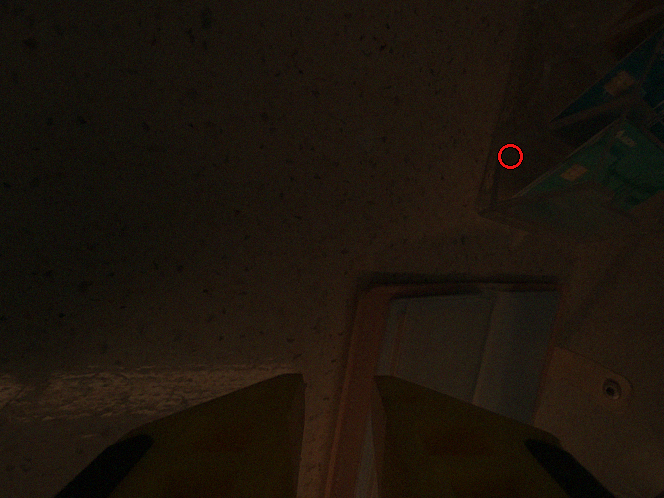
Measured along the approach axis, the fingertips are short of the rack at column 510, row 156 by 113 millimeters.
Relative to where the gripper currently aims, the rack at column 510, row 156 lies 77 millimeters right and 28 millimeters up.
